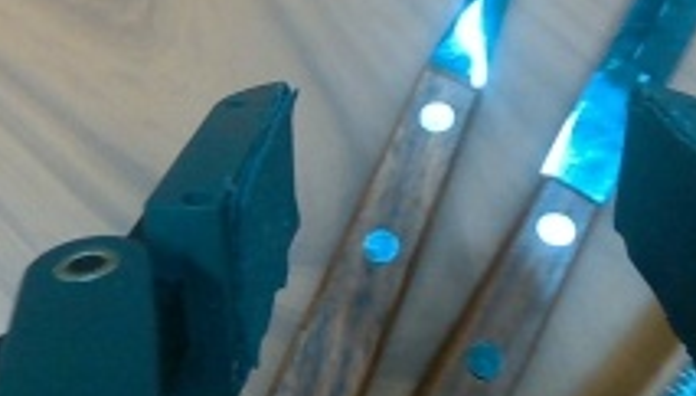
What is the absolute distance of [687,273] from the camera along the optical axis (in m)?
0.082

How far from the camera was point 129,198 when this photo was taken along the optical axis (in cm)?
14.0

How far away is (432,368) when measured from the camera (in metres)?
0.124

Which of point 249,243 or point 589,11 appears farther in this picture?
point 589,11

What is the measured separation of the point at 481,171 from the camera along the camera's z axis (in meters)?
0.141

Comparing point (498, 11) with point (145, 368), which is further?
point (498, 11)

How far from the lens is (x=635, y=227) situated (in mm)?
96

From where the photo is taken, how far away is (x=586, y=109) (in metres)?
0.139

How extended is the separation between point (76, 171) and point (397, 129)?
0.205 ft

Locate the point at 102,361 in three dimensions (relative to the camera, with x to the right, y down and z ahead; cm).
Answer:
(-1.9, 1.3, 5.9)

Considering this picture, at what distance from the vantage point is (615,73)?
142 millimetres

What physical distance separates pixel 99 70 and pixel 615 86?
0.348ft

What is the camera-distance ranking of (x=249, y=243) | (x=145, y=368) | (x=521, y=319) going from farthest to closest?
(x=521, y=319)
(x=249, y=243)
(x=145, y=368)

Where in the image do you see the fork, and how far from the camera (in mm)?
(478, 37), 143 mm

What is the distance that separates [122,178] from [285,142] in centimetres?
5.6

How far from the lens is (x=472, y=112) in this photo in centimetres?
14.0

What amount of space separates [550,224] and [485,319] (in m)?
0.021

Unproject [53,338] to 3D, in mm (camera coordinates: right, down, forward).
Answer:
(-24, 11, 62)
